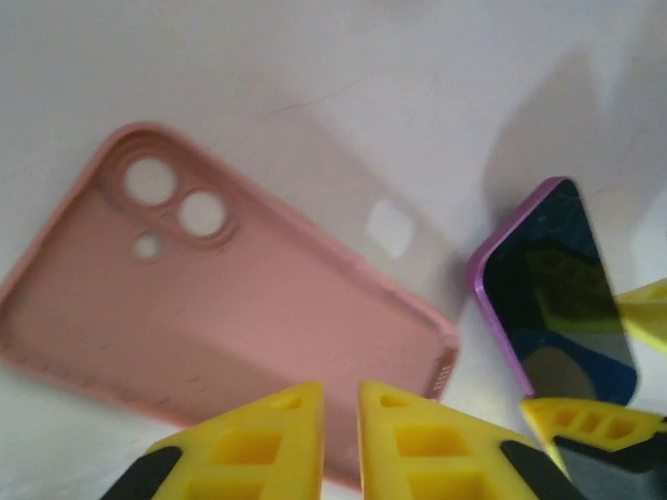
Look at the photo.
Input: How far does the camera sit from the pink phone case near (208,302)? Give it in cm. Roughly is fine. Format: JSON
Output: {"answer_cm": 13}
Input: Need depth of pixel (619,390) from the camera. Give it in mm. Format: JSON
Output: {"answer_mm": 207}
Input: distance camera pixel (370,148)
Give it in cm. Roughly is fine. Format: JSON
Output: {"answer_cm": 16}
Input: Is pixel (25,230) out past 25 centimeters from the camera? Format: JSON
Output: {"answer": false}
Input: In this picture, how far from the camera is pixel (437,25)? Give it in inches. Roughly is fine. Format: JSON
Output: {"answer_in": 7}
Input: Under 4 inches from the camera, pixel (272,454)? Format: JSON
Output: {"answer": true}
